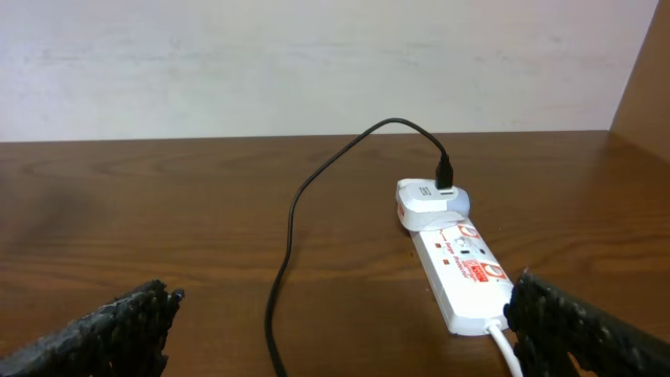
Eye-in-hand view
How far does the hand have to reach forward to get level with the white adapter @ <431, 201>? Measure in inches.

9.1 inches

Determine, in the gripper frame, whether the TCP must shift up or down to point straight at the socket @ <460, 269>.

Down

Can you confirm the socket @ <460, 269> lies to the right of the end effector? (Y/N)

Y

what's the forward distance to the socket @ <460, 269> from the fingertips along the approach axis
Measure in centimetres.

17.2 centimetres

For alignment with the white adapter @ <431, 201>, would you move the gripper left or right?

Right

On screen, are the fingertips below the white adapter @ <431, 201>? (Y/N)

Y

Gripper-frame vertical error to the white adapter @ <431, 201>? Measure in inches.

3.3 inches down

